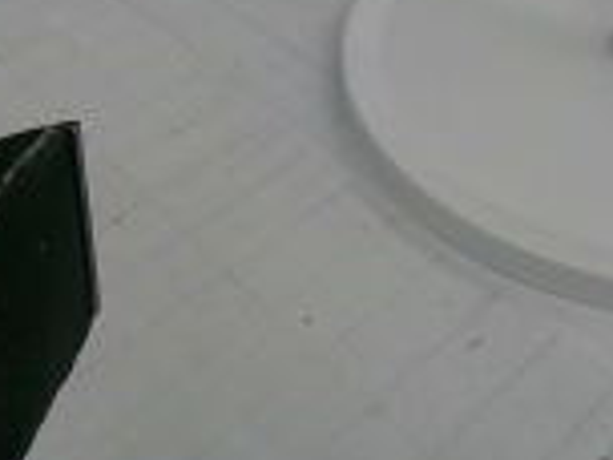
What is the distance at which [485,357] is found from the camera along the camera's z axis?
0.747 feet

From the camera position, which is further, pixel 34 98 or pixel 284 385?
pixel 34 98

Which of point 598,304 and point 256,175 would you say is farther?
point 256,175

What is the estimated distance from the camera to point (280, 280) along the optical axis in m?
0.248

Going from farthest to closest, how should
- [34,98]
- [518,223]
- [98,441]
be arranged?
[34,98], [518,223], [98,441]

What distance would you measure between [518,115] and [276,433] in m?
0.124

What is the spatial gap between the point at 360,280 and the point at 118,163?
0.091 meters

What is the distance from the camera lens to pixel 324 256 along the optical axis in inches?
9.96

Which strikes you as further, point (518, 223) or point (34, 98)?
point (34, 98)

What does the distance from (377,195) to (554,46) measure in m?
0.086

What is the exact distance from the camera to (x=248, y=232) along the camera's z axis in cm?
26.1

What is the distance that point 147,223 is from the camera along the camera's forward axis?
0.266 meters

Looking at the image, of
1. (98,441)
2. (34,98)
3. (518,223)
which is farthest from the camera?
(34,98)

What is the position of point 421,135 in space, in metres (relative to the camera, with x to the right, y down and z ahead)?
(0.036, -0.029, 0.267)

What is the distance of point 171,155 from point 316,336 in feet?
0.280

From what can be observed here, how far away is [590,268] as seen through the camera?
230 mm

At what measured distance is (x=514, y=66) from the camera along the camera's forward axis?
0.941 ft

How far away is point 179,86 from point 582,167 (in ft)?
0.461

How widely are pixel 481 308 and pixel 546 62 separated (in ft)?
0.319

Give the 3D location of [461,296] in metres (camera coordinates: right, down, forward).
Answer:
(0.043, 0.018, 0.241)

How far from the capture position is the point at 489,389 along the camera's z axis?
0.728 ft

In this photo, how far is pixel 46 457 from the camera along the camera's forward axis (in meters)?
0.219

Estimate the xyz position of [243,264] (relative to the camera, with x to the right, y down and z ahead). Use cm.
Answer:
(-1.7, 0.9, 25.3)
